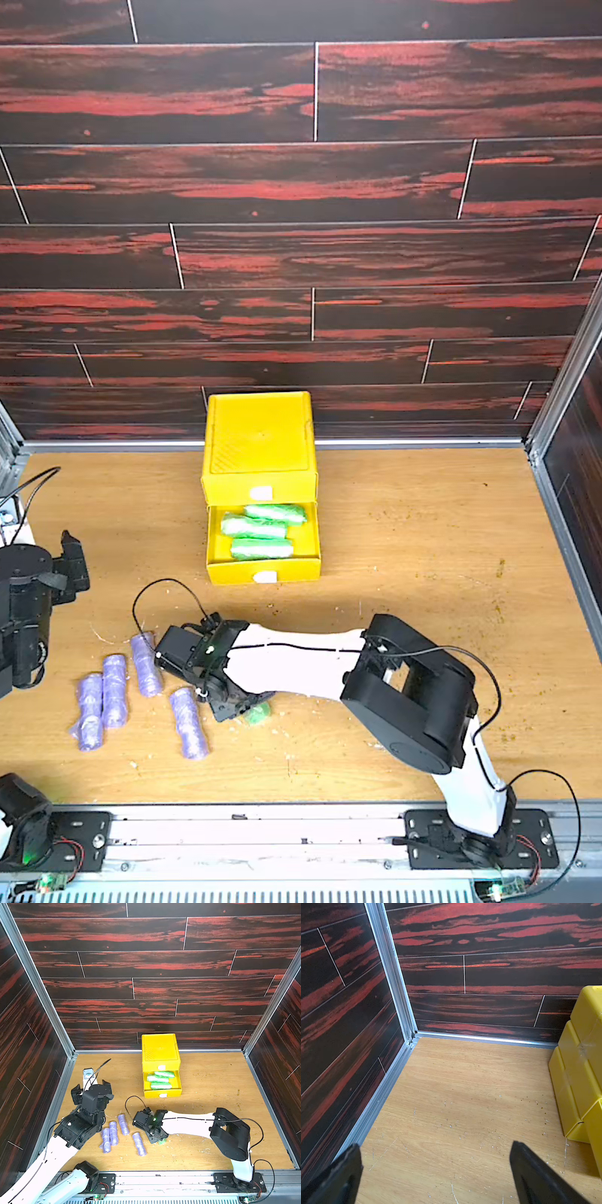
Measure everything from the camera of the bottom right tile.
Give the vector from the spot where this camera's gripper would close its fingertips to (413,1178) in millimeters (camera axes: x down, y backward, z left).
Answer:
(190, -243, 70)

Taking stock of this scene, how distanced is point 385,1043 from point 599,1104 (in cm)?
53.5

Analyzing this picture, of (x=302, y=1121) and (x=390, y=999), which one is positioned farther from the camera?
(x=390, y=999)

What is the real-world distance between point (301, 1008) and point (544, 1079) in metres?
0.585

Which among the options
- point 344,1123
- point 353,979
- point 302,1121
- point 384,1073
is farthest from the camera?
point 384,1073

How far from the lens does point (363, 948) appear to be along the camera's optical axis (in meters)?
0.412

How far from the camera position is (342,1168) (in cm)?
7.2

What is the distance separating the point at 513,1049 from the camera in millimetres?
575

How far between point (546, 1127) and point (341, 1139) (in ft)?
1.655

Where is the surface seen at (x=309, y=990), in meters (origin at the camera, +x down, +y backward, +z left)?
(-0.113, -0.297, 0.272)

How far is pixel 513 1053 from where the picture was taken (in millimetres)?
564

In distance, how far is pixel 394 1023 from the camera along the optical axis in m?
0.592

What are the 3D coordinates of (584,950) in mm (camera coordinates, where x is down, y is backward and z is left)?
(-214, -410, -289)

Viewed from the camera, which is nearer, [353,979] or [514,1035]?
[353,979]

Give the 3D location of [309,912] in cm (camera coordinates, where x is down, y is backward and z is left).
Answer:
(-23.9, -28.2, 25.8)

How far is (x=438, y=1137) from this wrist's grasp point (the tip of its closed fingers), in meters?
0.327

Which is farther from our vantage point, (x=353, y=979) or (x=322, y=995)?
(x=353, y=979)

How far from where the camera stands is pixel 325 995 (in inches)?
12.87

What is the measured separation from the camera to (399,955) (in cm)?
50.7

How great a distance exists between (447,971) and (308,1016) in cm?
37.5

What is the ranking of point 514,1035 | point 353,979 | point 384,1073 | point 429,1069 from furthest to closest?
point 514,1035 → point 384,1073 → point 429,1069 → point 353,979

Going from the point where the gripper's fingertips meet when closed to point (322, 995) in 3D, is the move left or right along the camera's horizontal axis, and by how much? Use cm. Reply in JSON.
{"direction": "left", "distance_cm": 25.6}

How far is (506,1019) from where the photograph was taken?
0.577 metres

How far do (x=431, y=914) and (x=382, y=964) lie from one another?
18.6cm

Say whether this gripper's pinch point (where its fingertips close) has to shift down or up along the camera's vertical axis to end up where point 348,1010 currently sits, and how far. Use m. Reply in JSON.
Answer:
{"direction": "up", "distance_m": 0.150}

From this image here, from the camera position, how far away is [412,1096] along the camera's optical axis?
1.533ft

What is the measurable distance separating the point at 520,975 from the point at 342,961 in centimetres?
44.2
